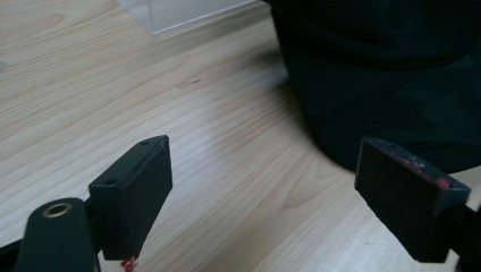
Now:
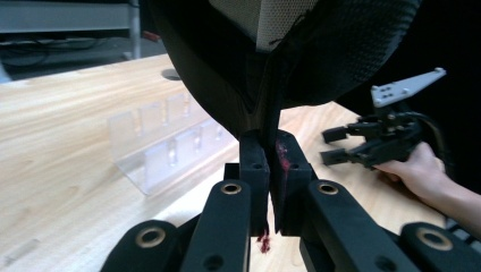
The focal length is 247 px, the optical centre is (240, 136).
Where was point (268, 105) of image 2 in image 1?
moved
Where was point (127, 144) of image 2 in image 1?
out of view
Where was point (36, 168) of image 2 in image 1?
out of view
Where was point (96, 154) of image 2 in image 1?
out of view
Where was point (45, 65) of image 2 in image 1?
out of view
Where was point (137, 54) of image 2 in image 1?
out of view
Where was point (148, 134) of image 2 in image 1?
out of view
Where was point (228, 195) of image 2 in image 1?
on the gripper
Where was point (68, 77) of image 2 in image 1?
out of view
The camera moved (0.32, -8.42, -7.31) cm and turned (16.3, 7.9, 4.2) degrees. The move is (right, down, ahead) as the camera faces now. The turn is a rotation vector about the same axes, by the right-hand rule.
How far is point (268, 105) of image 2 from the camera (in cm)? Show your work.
Match in image 1: it moved, so can't triangulate
Depth by eye: about 9.1 cm
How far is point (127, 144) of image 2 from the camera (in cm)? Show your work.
Match in image 1: out of view, so can't triangulate
Depth by eye: about 29.8 cm
